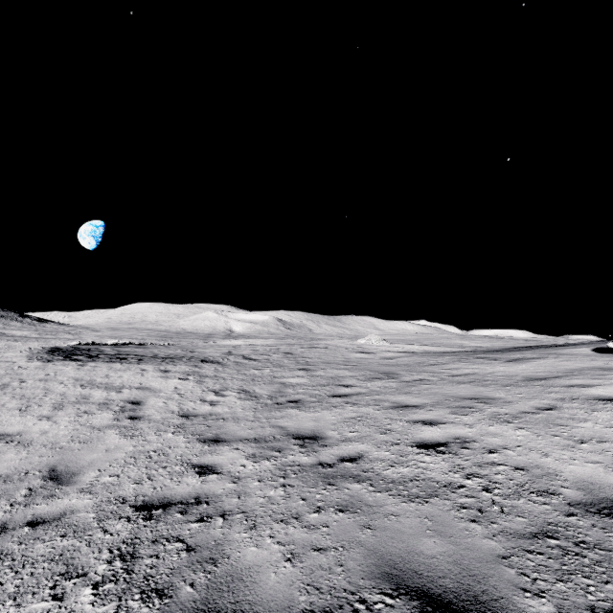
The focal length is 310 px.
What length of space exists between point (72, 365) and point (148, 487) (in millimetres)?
12847

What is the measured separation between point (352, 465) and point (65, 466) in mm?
4919

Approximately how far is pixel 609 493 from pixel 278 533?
3.70 meters

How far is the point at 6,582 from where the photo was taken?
2.78 meters

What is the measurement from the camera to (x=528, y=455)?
440 centimetres

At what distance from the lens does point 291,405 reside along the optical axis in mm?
8469

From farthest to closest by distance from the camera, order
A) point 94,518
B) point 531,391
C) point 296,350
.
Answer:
point 296,350, point 531,391, point 94,518

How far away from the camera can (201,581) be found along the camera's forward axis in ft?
8.43

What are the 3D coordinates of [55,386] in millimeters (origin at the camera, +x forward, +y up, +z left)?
(10727, -2799, 8799)

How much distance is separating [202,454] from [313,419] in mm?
2577

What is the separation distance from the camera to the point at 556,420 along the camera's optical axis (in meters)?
5.45

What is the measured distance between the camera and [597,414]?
5492 millimetres

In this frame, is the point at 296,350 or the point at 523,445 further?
the point at 296,350

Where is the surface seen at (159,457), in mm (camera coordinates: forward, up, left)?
(5457, -2686, 2618)

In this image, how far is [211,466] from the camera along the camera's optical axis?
4.99 meters

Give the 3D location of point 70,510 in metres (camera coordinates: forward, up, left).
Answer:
(4.05, -2.69, 3.12)

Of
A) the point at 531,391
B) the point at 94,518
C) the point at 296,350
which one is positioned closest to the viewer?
the point at 94,518

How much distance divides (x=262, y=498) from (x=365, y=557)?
164 centimetres

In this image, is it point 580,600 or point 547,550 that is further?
point 547,550

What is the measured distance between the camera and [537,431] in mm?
5094

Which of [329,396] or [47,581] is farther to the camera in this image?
[329,396]

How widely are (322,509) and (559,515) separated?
246cm

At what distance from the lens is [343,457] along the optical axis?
496 centimetres
